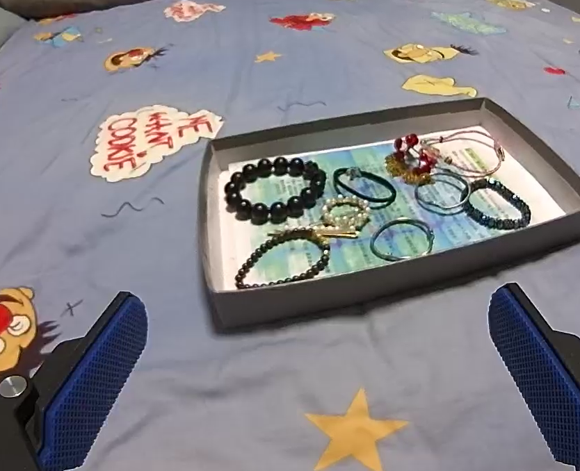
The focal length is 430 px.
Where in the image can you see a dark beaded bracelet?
[497, 205]

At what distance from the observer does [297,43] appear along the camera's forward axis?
66.1 centimetres

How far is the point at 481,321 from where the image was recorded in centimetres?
24.9

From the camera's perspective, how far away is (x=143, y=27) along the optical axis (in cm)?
79.4

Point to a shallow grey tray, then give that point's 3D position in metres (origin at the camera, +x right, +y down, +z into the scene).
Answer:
[375, 292], at (0.054, 0.037, 0.269)

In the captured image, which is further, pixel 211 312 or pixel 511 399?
pixel 211 312

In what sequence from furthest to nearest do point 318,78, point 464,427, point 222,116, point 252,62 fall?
point 252,62, point 318,78, point 222,116, point 464,427

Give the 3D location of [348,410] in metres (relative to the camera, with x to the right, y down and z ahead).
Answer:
(0.030, 0.097, 0.220)

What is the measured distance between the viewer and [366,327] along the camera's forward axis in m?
0.259

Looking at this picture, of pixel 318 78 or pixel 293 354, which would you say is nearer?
pixel 293 354

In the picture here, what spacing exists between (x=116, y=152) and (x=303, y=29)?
46.6cm

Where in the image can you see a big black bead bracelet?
(275, 188)

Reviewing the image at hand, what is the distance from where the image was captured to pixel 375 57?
59.3 centimetres

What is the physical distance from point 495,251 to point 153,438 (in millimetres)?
242

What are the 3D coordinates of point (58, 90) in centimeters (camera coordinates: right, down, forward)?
(-36.7, -21.2, 57.3)

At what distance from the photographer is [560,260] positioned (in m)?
0.272

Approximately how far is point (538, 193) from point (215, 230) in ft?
0.913

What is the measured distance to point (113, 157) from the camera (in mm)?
425

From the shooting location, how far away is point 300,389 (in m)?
0.232

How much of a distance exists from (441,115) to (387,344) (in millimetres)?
265
